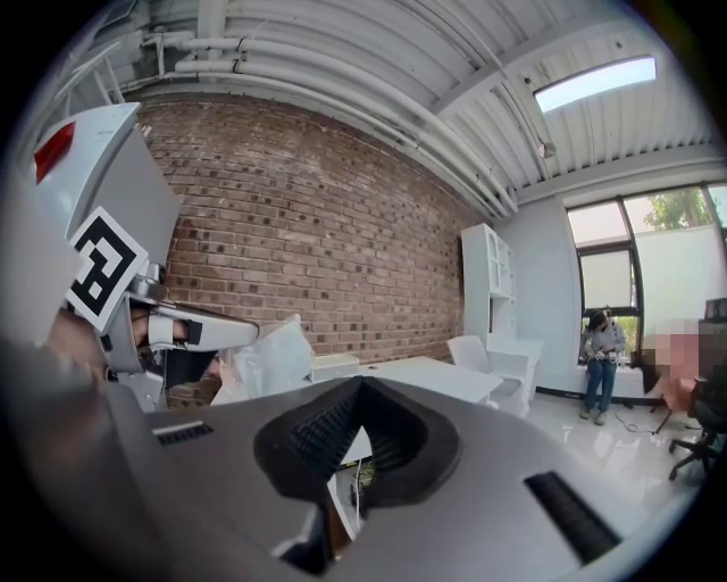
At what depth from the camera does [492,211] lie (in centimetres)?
201.8

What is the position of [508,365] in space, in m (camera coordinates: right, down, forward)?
(1.133, 0.575, 1.059)

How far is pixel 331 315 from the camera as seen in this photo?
0.92 m

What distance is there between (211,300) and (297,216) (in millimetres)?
602

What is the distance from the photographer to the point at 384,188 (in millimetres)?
1172

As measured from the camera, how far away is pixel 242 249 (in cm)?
71.5

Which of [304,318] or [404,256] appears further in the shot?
[404,256]

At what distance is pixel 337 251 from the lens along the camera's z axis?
963 millimetres

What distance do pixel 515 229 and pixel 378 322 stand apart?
2.65m

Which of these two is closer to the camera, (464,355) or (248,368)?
(248,368)

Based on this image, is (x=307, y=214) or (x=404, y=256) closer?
(x=307, y=214)

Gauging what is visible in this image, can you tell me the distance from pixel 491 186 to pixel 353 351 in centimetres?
250.3

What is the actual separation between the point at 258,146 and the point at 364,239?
2.892 ft

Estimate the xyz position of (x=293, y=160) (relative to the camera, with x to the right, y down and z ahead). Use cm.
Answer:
(-42.8, -79.5, 84.3)

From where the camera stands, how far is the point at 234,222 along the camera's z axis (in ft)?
2.28

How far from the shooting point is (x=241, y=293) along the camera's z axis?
706 mm

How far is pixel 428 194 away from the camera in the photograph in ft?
4.74
